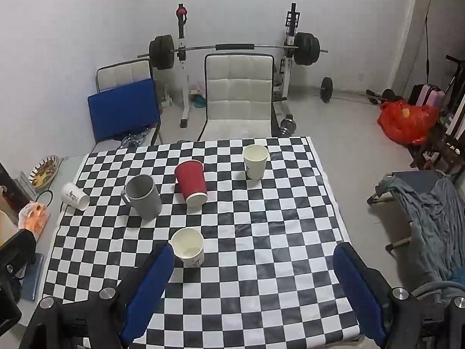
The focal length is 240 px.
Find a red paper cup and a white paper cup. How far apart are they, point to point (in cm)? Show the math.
Red paper cup: at (189, 172), depth ~ 63.5 cm
White paper cup: at (255, 154), depth ~ 68.1 cm
Offset in the image plane ~ 19.0 cm
Depth offset = 68.1 - 63.5 = 4.6 cm
Distance = sqrt(offset in the image plane**2 + depth offset**2) = sqrt(19.0**2 + 4.6**2) = 19.5 cm
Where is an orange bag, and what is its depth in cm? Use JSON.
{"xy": [406, 124], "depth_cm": 191.4}
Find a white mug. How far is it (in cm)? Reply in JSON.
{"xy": [73, 197], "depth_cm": 57.9}
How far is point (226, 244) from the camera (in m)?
0.58
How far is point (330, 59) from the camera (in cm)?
233.5
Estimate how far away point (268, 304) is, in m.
0.48
